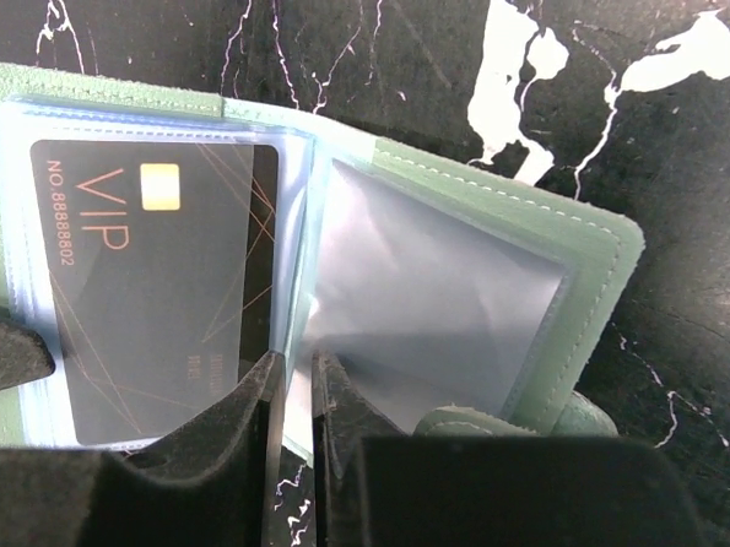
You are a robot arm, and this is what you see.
<question>To set a sponge in the same half of the image as the black VIP credit card @ (158,209), should the robot put it in the right or left half?</question>
<answer>left</answer>
<question>Is less or more of the black VIP credit card @ (158,209) found on the photo's left half than on its right half?</question>
<answer>more</answer>
